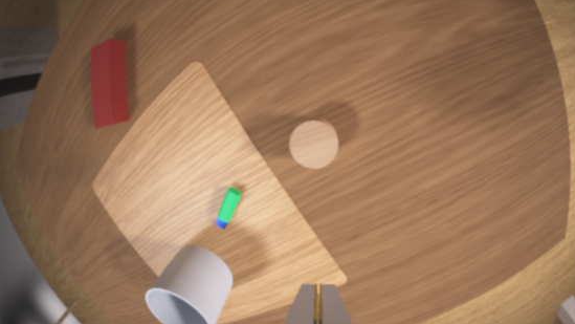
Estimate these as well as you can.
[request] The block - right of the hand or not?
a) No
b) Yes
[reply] a) No
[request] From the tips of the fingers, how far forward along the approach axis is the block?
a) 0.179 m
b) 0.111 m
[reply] b) 0.111 m
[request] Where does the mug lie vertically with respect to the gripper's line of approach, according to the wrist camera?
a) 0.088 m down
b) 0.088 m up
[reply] a) 0.088 m down
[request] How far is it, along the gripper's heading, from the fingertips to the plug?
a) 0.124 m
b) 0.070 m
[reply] a) 0.124 m
